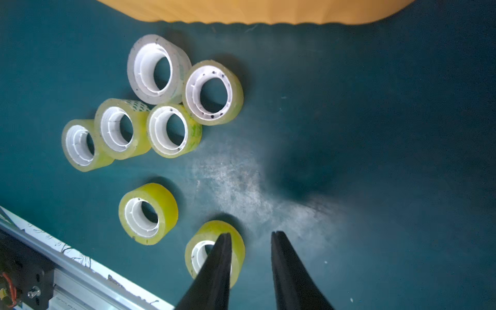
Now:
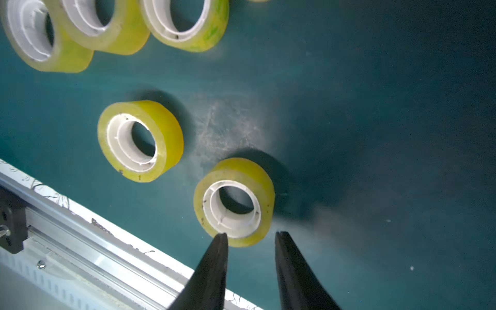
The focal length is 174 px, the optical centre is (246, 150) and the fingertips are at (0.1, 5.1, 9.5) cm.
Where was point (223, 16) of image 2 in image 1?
[197, 136]
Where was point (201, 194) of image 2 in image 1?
[190, 252]
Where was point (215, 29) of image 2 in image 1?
[192, 144]
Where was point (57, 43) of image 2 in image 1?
[95, 154]
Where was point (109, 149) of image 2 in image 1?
[126, 221]
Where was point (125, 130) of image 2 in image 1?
[137, 206]
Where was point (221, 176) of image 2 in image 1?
[202, 238]
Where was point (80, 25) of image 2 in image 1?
[111, 144]
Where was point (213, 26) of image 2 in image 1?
[191, 143]
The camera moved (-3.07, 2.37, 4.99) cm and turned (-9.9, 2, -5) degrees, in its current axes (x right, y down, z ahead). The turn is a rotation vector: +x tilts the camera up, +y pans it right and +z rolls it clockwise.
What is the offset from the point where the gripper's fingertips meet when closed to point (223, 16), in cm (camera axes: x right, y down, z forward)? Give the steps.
In image 1: (197, 136)
Lens distortion: small, but non-square pixels can throw off triangulation
Estimated depth ≈ 8.7 cm
Right of the camera ≈ -1.2 cm
Down from the camera ≈ -6.3 cm
From the fingertips = (right, down, depth) - fingertips = (-1.2, -6.3, 8.7) - (0.1, 5.1, 9.5) = (-1.3, -11.4, -0.8) cm
Between the fingers? no
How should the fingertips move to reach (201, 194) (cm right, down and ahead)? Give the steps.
In image 1: (190, 252)
Lens distortion: small
Without the rotation = (190, 252) rotated by (9.9, -2, 5) degrees = (181, 211)
Disparity in x = 181 - 201 = -20 px
Pixels from centre = 181 - 246 = -65 px
Depth = (focal length · move right - pixels from centre · move ahead) / disparity = (174 · (-3.07) - (-65) · 4.99) / (-20) = (-534.18 - (-324.35)) / (-20) = -209.83 / (-20) = 10.5 cm
Right of the camera ≈ -2.7 cm
Down from the camera ≈ 2.4 cm
From the fingertips = (right, down, depth) - fingertips = (-2.7, 2.4, 10.5) - (0.1, 5.1, 9.5) = (-2.8, -2.7, 1.0) cm
Between the fingers? no
